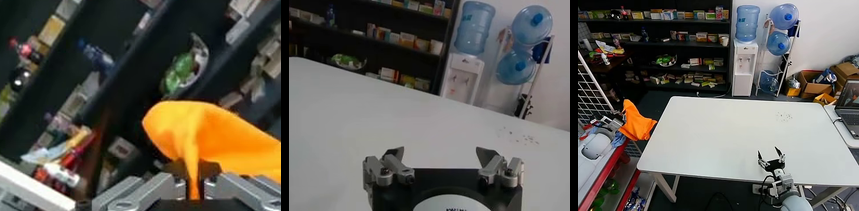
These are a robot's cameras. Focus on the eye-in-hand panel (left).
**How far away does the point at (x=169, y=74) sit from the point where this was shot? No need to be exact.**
About 178 centimetres.

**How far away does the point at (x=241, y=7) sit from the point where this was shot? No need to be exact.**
About 166 centimetres.

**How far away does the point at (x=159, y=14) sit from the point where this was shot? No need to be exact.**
About 159 centimetres.

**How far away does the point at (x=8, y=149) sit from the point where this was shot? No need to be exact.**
About 227 centimetres.

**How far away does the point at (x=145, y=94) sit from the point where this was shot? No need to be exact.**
About 204 centimetres.

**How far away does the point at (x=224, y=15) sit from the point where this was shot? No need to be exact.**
About 179 centimetres.

